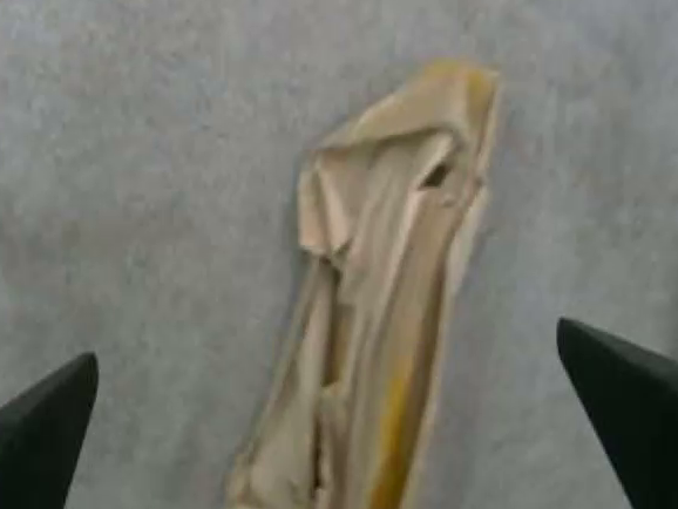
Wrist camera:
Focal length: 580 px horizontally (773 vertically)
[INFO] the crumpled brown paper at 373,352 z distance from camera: 22.8 cm.
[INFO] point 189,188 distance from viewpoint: 24.5 cm.
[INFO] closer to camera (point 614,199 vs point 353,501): Point 353,501.
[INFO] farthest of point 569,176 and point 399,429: Point 569,176.
